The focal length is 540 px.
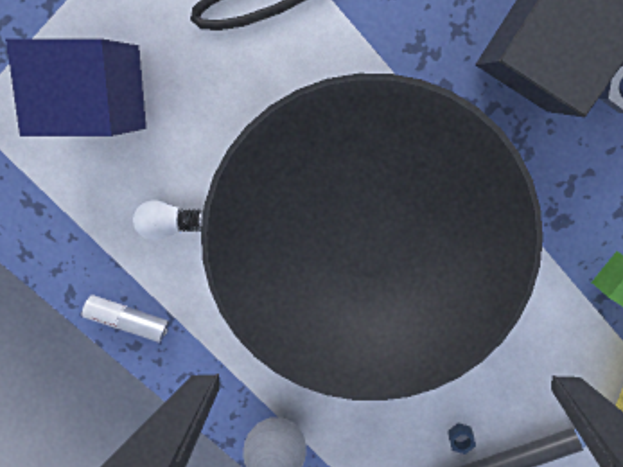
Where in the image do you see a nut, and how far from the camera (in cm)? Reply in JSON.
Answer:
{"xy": [464, 444], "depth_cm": 35.9}

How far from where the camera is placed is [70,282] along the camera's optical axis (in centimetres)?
35.5

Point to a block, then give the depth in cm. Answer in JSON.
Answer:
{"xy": [582, 13], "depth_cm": 23.7}

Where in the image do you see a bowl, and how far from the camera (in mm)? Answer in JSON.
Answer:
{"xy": [372, 236], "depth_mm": 326}

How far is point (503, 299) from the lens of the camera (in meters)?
0.289

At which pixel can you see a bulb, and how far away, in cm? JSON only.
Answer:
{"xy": [166, 220], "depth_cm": 31.7}

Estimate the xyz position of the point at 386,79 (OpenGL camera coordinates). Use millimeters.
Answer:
(35, 72, -251)

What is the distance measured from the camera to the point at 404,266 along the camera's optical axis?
0.329m

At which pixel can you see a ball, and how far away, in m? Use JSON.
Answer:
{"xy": [275, 451], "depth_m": 0.334}

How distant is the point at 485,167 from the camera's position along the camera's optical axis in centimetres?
28.4

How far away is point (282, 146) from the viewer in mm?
297

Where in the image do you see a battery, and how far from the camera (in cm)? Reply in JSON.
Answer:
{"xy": [126, 318], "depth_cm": 34.4}

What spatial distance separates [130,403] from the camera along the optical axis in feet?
2.738

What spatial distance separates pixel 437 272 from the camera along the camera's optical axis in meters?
0.324

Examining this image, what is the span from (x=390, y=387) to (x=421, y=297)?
2.28 inches

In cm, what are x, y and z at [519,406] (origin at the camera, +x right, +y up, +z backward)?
(13.7, -11.4, -35.2)

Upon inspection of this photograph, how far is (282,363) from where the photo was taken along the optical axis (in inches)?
11.81
